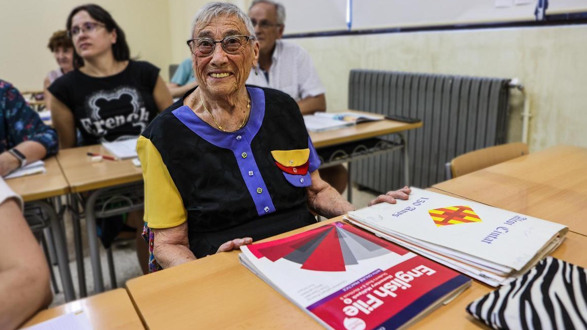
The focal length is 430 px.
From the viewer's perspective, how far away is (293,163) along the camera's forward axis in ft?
4.26

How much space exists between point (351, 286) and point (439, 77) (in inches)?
94.2

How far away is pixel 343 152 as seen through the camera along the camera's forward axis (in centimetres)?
233

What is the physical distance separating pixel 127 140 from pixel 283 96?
110 cm

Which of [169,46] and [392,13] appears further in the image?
[169,46]

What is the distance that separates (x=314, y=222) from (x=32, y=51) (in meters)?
5.15

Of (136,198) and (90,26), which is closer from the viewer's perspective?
(136,198)

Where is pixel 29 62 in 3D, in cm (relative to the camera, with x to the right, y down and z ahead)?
(-311, -121, 509)

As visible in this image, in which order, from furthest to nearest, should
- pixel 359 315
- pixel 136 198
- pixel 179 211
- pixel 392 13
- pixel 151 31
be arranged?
pixel 151 31, pixel 392 13, pixel 136 198, pixel 179 211, pixel 359 315

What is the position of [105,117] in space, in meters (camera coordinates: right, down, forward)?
(-0.97, -0.24, 2.21)

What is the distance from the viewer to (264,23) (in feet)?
8.68

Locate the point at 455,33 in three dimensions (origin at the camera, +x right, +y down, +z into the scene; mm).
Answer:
(1017, -827, 2714)

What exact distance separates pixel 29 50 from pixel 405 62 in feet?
14.5

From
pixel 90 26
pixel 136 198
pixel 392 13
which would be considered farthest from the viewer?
pixel 392 13

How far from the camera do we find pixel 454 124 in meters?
2.82

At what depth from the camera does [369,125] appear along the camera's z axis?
2370 millimetres

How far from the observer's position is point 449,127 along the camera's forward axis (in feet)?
9.36

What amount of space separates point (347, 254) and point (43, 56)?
216 inches

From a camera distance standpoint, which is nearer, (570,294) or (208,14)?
(570,294)

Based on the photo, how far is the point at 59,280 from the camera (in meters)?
2.42

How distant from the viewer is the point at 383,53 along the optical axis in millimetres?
3212

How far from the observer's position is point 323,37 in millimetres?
3725

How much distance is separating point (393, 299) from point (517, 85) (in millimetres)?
2194
